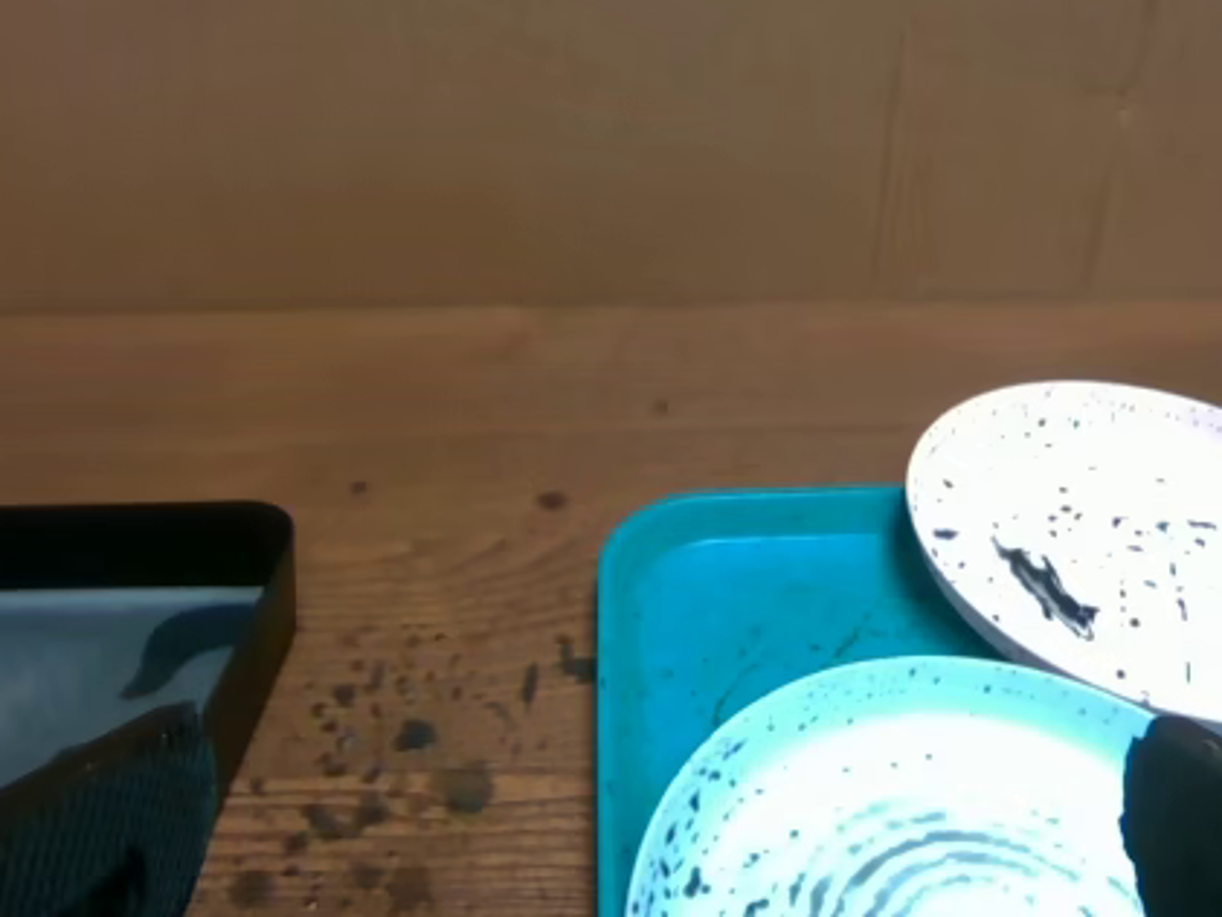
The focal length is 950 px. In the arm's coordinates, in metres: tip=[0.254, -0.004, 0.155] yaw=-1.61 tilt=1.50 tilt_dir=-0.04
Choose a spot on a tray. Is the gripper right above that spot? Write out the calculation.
Tray: pixel (761, 581)
Where the gripper would land: below the picture
Gap right in the picture ≈ 0.037 m
Gap up in the picture ≈ 0.224 m
Picture right, in the arm's axes = (cos(yaw), sin(yaw)) = (cos(-1.61), sin(-1.61)) = (-0.039, -0.999)
Picture up, in the arm's axes = (-sin(yaw), cos(yaw)) = (0.999, -0.039)
Move = gap right × picture right + gap up × picture up = 0.037 × (-0.039, -0.999) + 0.224 × (0.999, -0.039) = (0.222, -0.046) m
Goal = tip + move = (0.254, -0.004) + (0.222, -0.046) = (0.476, -0.050) m
Length of the move = √(0.222² + (-0.046)²) = 0.227 m
Lined up (within 0.02 m)? 0.227 ≥ 0.02, so no
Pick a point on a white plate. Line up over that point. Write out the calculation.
White plate: pixel (1174, 564)
Where the gripper would land: below the picture
Gap right in the picture ≈ 0.194 m
Gap up in the picture ≈ 0.221 m
Picture right, in the arm's axes = (cos(yaw), sin(yaw)) = (cos(-1.61), sin(-1.61)) = (-0.039, -0.999)
Picture up, in the arm's axes = (-sin(yaw), cos(yaw)) = (0.999, -0.039)
Move = gap right × picture right + gap up × picture up = 0.194 × (-0.039, -0.999) + 0.221 × (0.999, -0.039) = (0.213, -0.202) m
Goal = tip + move = (0.254, -0.004) + (0.213, -0.202) = (0.467, -0.206) m
Length of the move = √(0.213² + (-0.202)²) = 0.294 m
Already lined up (within 0.02 m)? 0.294 ≥ 0.02, so no
